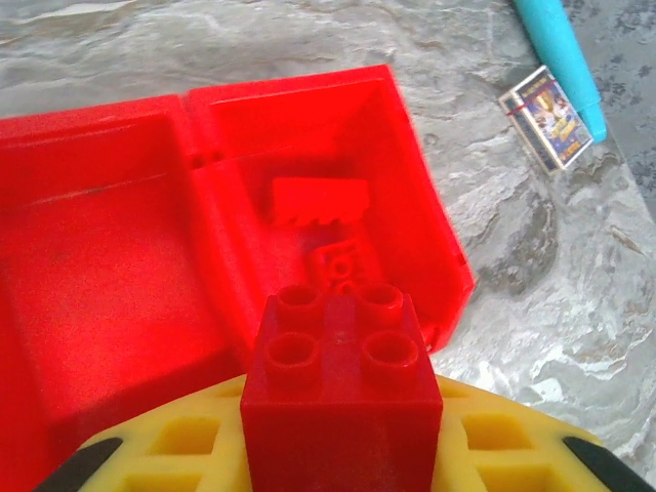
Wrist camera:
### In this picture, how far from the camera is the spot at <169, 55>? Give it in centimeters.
I'd estimate 27.0 cm.

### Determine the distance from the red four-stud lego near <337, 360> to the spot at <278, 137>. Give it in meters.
My estimate is 0.211 m.

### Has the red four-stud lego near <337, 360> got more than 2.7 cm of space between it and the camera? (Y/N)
Y

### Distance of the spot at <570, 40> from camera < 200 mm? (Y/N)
N

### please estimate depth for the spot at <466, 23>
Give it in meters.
The depth is 0.379 m.

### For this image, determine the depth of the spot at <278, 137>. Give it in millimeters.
About 255 mm.

